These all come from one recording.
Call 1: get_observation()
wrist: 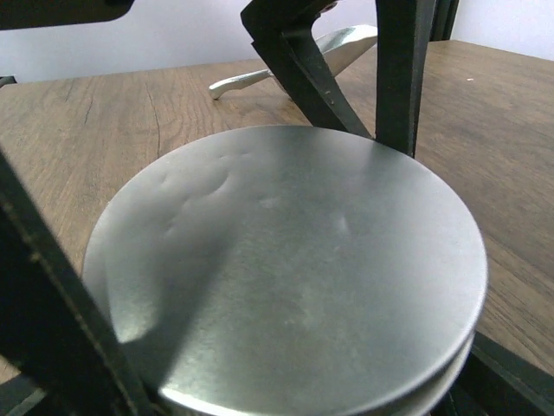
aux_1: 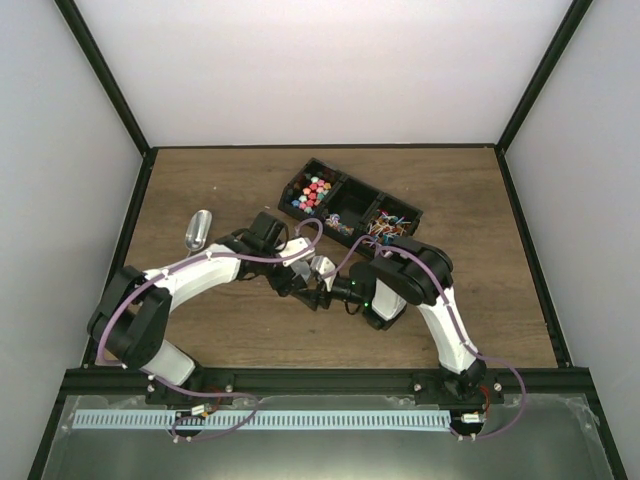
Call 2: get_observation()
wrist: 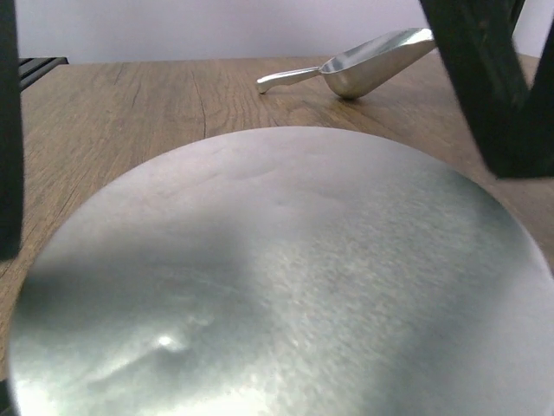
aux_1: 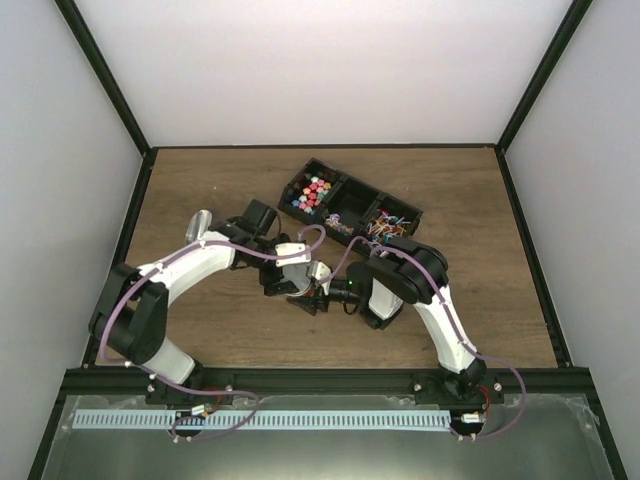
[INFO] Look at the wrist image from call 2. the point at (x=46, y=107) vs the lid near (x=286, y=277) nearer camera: lid near (x=286, y=277)
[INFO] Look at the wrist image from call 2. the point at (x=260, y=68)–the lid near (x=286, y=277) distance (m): 0.433
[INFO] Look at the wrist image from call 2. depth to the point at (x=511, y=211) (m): 0.183
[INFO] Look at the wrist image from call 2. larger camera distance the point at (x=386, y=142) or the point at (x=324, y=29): point at (x=324, y=29)
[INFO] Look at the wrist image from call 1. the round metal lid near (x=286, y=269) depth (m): 0.062
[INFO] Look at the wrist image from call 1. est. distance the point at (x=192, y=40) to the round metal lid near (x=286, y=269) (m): 0.546
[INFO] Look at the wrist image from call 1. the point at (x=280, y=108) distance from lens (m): 0.326
